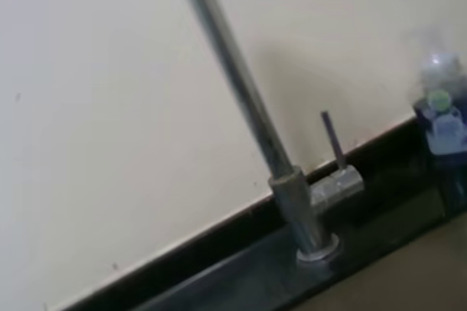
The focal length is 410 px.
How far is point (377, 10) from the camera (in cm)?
39.8
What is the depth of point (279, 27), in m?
0.387
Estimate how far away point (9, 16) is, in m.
0.348
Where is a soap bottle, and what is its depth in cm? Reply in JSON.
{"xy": [450, 96], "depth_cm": 34.6}
